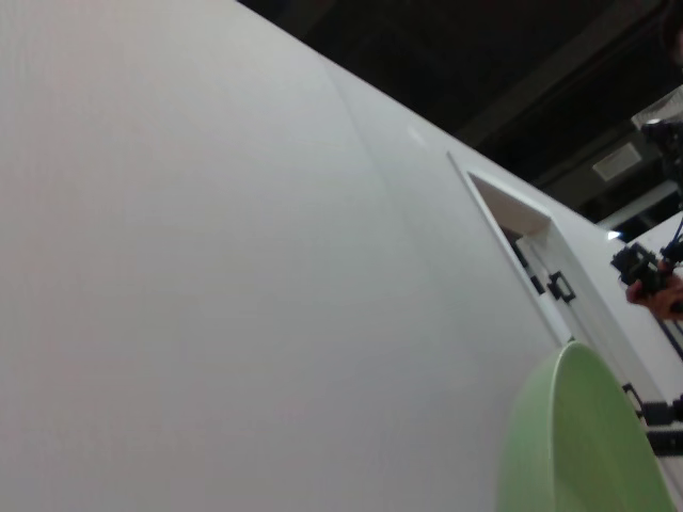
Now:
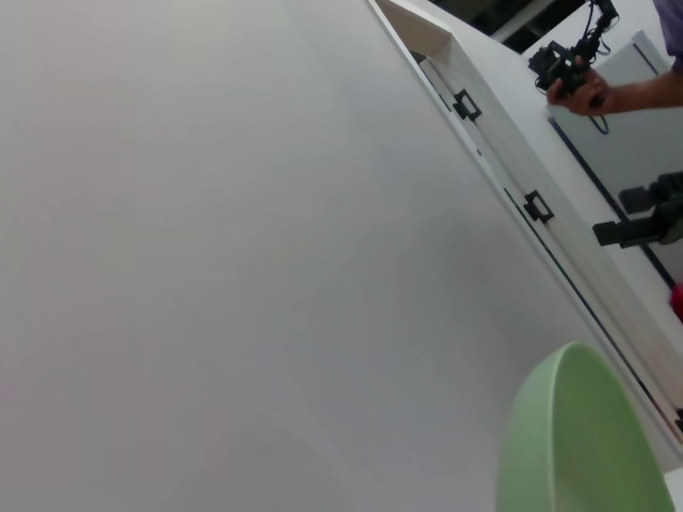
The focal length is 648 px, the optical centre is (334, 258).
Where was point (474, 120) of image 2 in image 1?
[568, 302]
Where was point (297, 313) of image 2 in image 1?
[334, 474]
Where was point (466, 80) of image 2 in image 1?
[563, 263]
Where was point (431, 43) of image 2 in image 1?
[529, 224]
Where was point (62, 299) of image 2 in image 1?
[113, 424]
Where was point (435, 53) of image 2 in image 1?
[533, 233]
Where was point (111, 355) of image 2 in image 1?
[143, 486]
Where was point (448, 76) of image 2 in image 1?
[545, 257]
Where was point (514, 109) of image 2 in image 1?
[612, 297]
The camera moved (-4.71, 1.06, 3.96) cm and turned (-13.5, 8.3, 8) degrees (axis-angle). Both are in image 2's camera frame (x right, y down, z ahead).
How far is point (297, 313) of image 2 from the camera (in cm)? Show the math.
In image 1: (334, 474)
Lens distortion: small
With the camera's turn undone = (334, 474) rotated by (13.5, -8.3, -8) degrees = (260, 320)
Shift in x = 260 - 297 = -37 px
Pixels from centre = 260 - 334 = -74 px
Depth = (focal length * move right - pixels from centre * move ahead) / shift = (648 * (-4.71) - (-74) * 3.96) / (-37) = (-3052.08 - (-293.04)) / (-37) = -2759.04 / (-37) = 74.6 cm
